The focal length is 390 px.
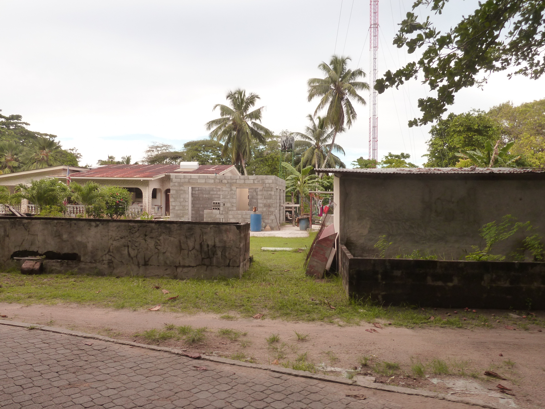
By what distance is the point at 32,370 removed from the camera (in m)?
3.67

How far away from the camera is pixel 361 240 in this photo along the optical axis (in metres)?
8.23

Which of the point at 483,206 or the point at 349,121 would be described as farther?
the point at 349,121

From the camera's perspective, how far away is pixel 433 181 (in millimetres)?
8041

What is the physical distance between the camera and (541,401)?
3.30 m

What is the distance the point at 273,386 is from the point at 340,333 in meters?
1.63

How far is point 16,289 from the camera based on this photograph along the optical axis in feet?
21.9

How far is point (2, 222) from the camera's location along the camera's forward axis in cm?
808

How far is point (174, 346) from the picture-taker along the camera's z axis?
438cm

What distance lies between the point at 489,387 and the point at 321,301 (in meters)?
2.93

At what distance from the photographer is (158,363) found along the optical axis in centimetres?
391

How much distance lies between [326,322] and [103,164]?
50.3 m

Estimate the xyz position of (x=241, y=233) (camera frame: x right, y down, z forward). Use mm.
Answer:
(-610, 566, 7608)

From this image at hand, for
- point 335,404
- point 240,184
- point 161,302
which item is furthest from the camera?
point 240,184

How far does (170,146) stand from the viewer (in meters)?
50.4

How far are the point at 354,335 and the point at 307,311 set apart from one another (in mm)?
1068

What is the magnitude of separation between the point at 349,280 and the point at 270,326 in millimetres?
1571

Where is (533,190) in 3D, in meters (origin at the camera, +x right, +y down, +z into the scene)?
(5.19, -0.27, 7.85)

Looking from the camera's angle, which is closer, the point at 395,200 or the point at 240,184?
the point at 395,200

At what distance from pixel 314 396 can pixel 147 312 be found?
3177 mm

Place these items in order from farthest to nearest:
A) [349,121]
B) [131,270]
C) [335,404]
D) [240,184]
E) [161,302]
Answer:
[349,121] > [240,184] > [131,270] > [161,302] > [335,404]

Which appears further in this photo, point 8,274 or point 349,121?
point 349,121

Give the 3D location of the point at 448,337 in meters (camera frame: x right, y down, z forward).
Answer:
(2.13, 1.61, 4.76)
